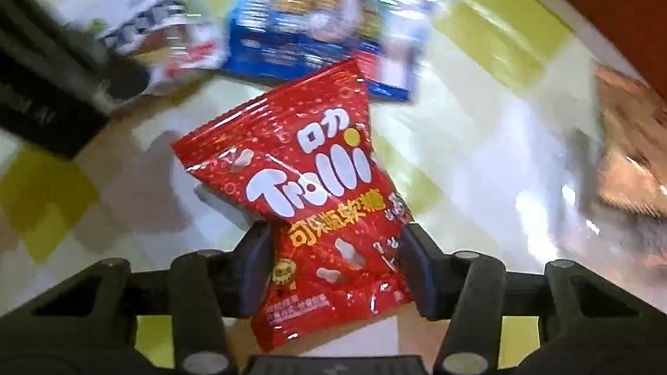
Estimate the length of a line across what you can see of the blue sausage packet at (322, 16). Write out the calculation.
Real size ≈ 8.9 cm
Edges: (236, 3), (428, 34)
Apparent size = sqrt((428 - 236)^2 + (34 - 3)^2) = 194 px
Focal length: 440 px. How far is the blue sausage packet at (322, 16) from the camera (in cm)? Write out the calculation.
Depth = focal length * real size / apparent size = 440 * 8.9 / 194 = 20.2 cm
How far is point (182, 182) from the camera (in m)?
0.185
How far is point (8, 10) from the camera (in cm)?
7.3
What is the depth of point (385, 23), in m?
0.188
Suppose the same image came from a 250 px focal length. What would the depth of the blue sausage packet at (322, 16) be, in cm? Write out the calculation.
Depth = focal length * real size / apparent size = 250 * 8.9 / 194 = 11.5 cm
